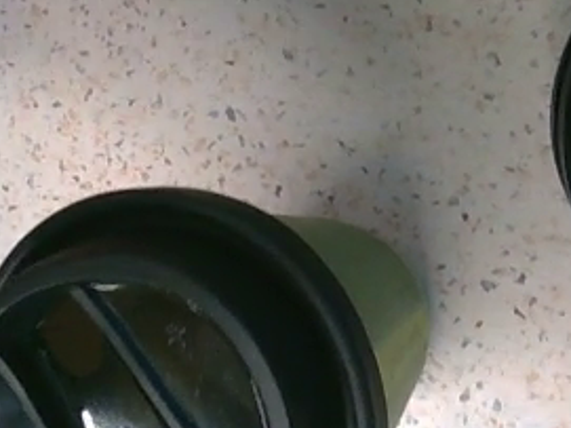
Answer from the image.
Question: Am I right that the black lid located at x=169, y=414 is closer to the camera than the point at x=211, y=135, or not?
Answer: Yes

Question: Camera distance of the point at x=521, y=403? Use cm.
Answer: Approximately 23.7 centimetres

Question: Please estimate how far the black lid located at x=169, y=414 lies from the point at x=30, y=372. Use cm.
Answer: Approximately 3.0 centimetres

Question: How far is it from the point at x=211, y=135 over to the point at x=532, y=342? Use cm.
Answer: Approximately 12.0 centimetres

